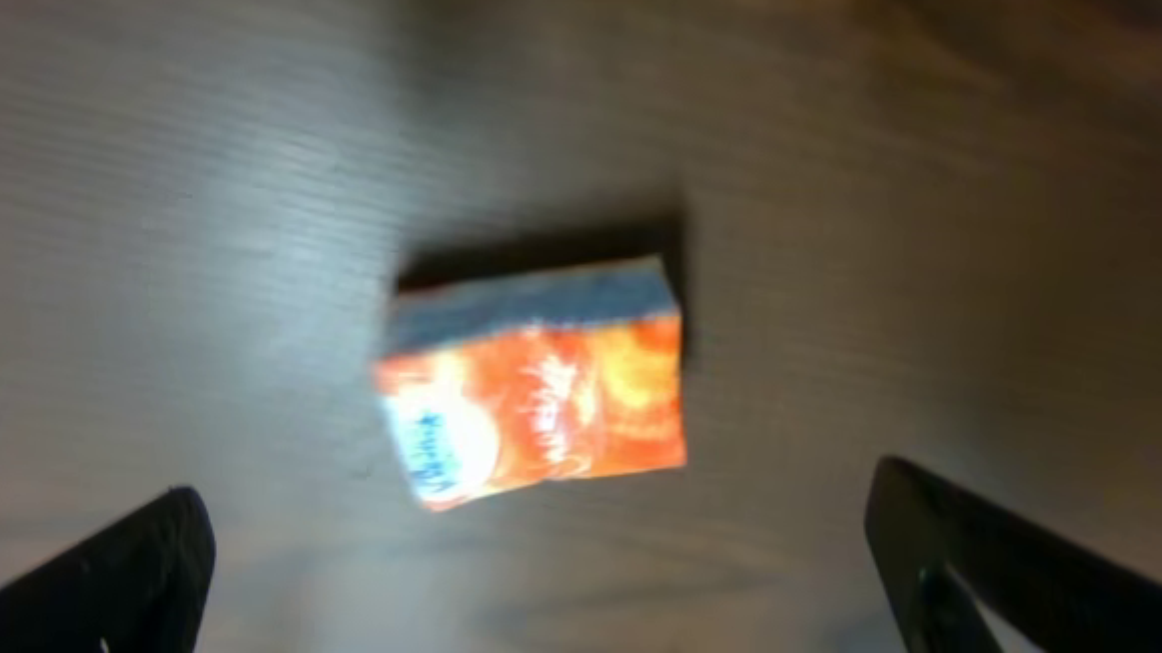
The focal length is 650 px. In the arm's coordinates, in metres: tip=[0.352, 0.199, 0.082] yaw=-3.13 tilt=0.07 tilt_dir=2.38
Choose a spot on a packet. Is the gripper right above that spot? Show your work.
Packet: at (529, 361)
Spot straight below the gripper: (507, 304)
Gap right in the image ≈ 0.006 m
Gap up in the image ≈ -0.011 m
Image right, in the arm's axes = (cos(yaw), sin(yaw)) = (cos(-3.13), sin(-3.13)) = (-1.000, -0.012)
Image up, in the arm's axes = (-sin(yaw), cos(yaw)) = (0.012, -1.000)
Move = gap right × image right + gap up × image up = 0.006 × (-1.000, -0.012) + (-0.011) × (0.012, -1.000) = (-0.006, 0.011) m
New position = tip + move = (0.352, 0.199) + (-0.006, 0.011) = (0.346, 0.210) m
Length of the move = √((-0.006)² + 0.011²) = 0.013 m
Lined up (within 0.02 m)? 0.013 < 0.02, so yes
